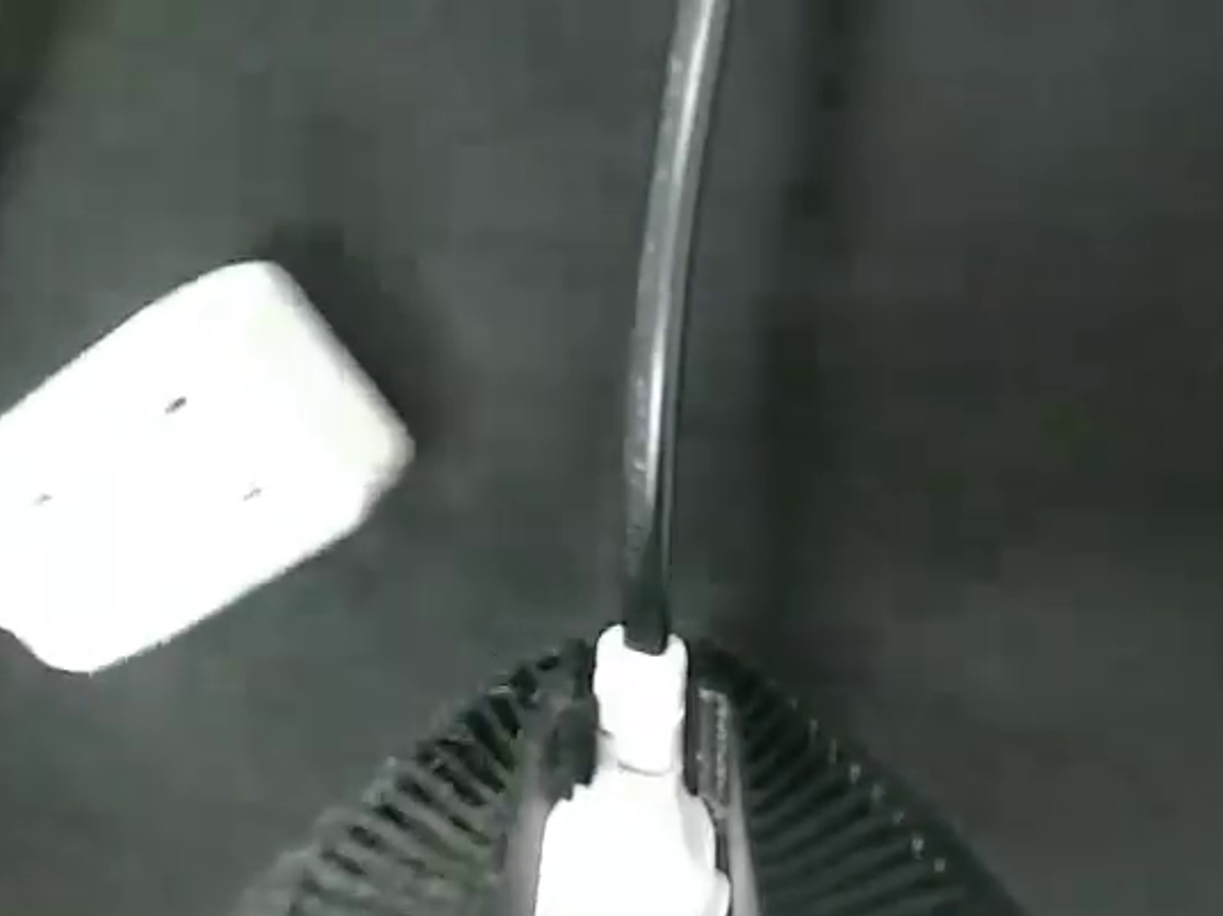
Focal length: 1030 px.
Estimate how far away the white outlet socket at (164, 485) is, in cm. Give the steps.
Physical size ≈ 3.3 cm
Opposite edges: (75, 359), (243, 595)
Size in pixels = √((243 - 75)² + (595 - 359)²) = 290 px
Depth = focal length · physical size / size in pixels = 1030 · 3.3 / 290 = 11.7 cm
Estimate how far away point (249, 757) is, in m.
0.159
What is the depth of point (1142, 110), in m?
0.111
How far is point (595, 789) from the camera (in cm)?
12.4
